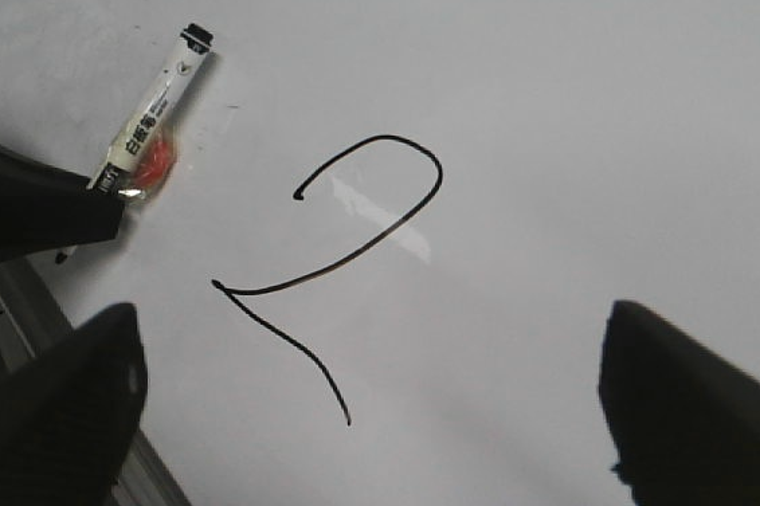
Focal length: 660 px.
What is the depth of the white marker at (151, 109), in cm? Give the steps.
Actual size ≈ 9.2 cm
Endpoints: (101, 191), (202, 29)
Apparent size = √((202 - 101)² + (191 - 29)²) = 191 px
Depth = focal length · actual size / apparent size = 660 · 9.2 / 191 = 31.8 cm
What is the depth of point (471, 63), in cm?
27.1
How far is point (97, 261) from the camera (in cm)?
35.4
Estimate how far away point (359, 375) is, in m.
0.260
